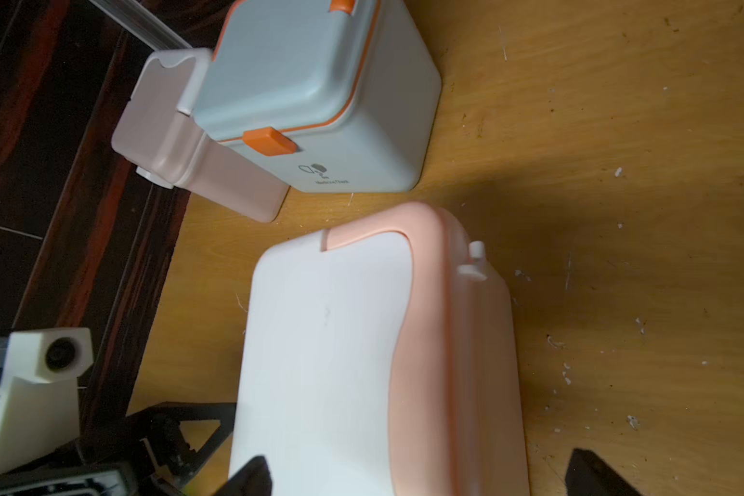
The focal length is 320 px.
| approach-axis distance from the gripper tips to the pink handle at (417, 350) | 6 cm |
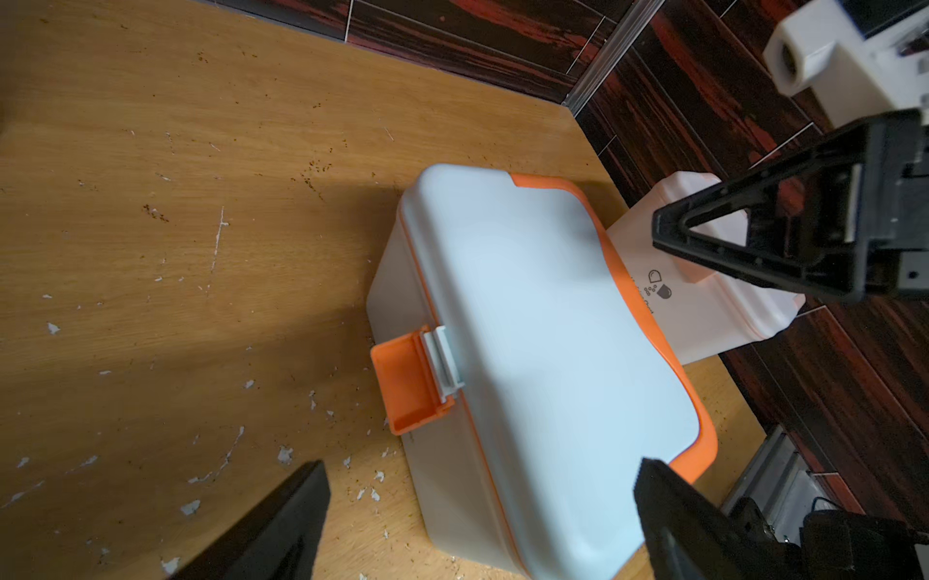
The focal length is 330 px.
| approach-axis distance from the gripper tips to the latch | 5 cm |
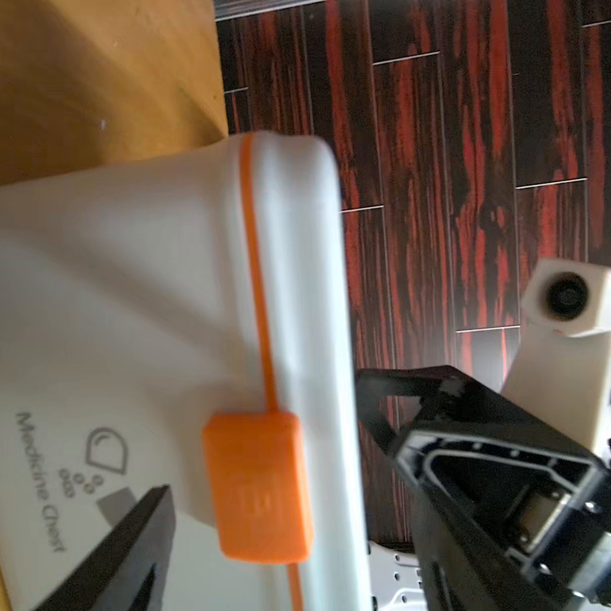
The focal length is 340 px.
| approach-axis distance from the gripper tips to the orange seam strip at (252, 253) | 3 cm |
